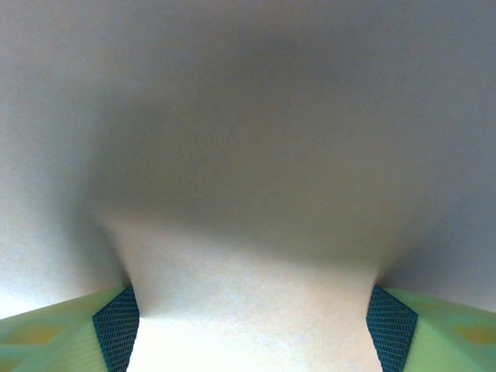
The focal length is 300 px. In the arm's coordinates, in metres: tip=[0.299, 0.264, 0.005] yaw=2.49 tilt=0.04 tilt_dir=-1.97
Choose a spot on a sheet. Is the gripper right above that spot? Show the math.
Sheet: at (248, 193)
Spot straight below the gripper: (253, 301)
Offset right in the image ≈ -0.001 m
Offset up in the image ≈ 0.038 m
Image right, in the arm's axes = (cos(yaw), sin(yaw)) = (cos(2.49), sin(2.49)) = (-0.795, 0.606)
Image up, in the arm's axes = (-sin(yaw), cos(yaw)) = (-0.606, -0.795)
Move = offset right × image right + offset up × image up = -0.001 × (-0.795, 0.606) + 0.038 × (-0.606, -0.795) = (-0.022, -0.031) m
New position = tip + move = (0.299, 0.264) + (-0.022, -0.031) = (0.277, 0.233) m
Length of the move = √((-0.022)² + (-0.031)²) = 0.038 m
Lined up (within 0.02 m)? 0.038 ≥ 0.02, so no
